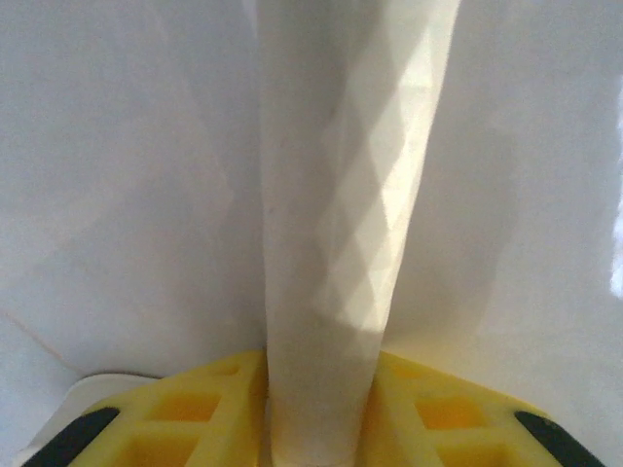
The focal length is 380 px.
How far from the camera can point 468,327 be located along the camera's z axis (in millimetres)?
76

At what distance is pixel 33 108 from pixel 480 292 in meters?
0.09

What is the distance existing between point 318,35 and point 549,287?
0.06 meters

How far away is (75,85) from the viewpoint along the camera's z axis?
0.06m

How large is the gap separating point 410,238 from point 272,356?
0.03 metres

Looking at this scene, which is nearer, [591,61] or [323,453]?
[591,61]

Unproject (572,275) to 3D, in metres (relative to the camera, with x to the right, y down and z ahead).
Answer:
(0.046, 0.007, 0.067)

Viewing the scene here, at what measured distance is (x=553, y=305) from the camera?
7.1cm

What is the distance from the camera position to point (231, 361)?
0.259 feet

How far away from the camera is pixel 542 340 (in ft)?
0.25

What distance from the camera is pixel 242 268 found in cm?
7.8

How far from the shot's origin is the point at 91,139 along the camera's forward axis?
6.9cm

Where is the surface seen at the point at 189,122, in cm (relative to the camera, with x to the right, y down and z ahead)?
(-2.0, -1.9, 6.4)

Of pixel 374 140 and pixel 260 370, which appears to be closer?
pixel 374 140

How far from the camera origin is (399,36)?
0.04m

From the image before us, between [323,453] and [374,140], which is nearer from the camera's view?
[374,140]

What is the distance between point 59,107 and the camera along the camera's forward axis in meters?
0.07

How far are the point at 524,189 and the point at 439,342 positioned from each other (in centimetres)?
3.6

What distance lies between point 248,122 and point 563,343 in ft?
0.24

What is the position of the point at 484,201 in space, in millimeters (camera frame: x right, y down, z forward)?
(29, -5, 63)
